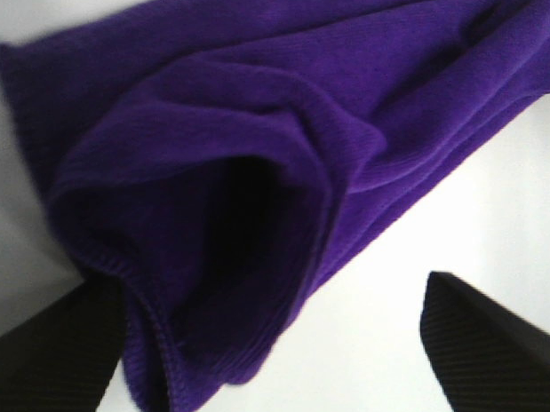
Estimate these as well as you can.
d(the deep purple velvety towel located at <257, 102>, the spot at <76, 129>): 2 inches
the deep purple velvety towel located at <257, 102> distance to camera: 5 inches
the spot at <14, 52> depth value: 4 inches
the spot at <480, 11> depth value: 8 inches
